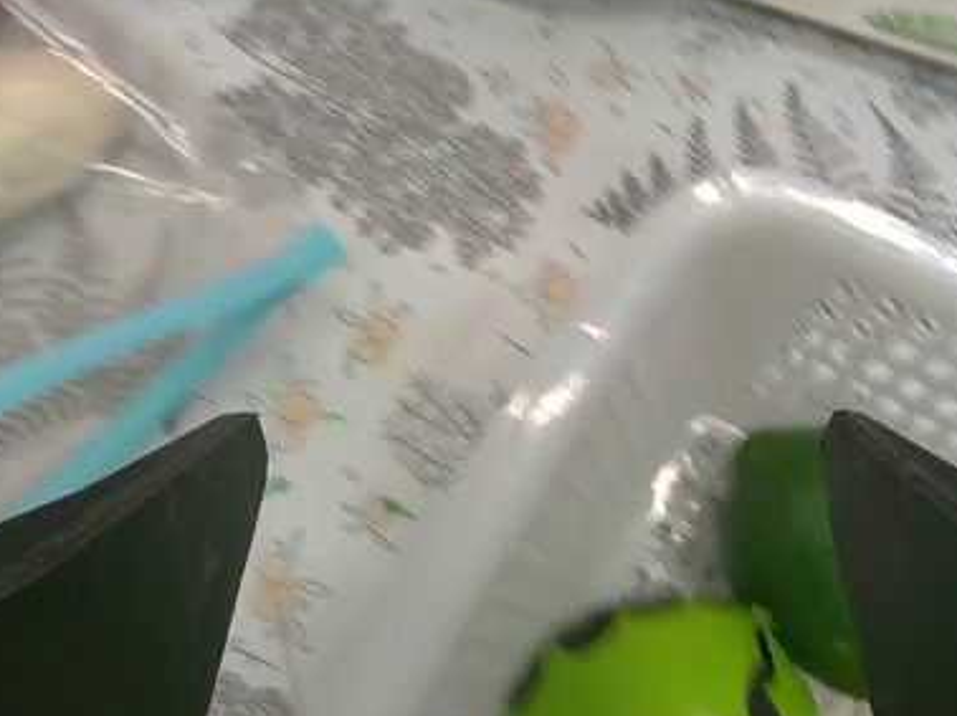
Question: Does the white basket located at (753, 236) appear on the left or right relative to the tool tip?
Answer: Right

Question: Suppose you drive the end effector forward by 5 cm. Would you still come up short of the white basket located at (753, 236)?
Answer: Yes

